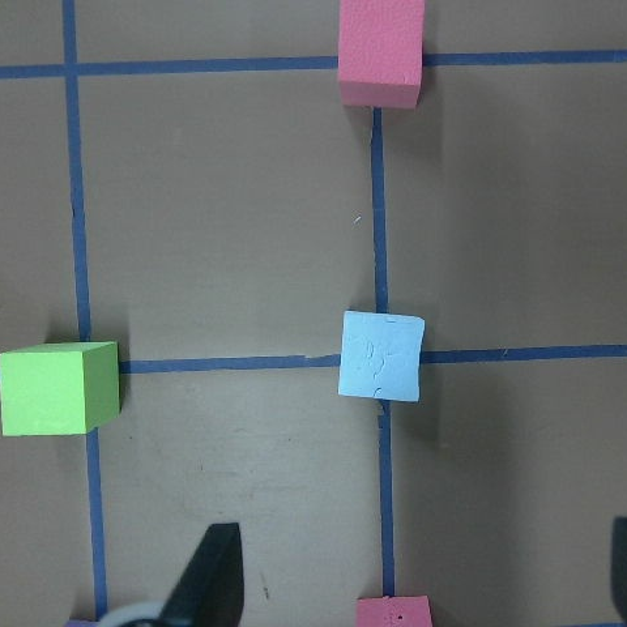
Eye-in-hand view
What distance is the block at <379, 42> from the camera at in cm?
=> The block at <379, 42> sits about 44.4 centimeters away.
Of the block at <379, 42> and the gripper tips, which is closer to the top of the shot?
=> The block at <379, 42> is nearer the top of the shot than the gripper tips.
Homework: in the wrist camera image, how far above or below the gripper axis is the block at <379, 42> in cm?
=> Nudge it 22.7 centimeters up.
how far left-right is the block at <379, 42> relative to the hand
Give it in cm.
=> 1.0 centimeters left to line up with the block at <379, 42>.
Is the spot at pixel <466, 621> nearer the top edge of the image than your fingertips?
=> No.
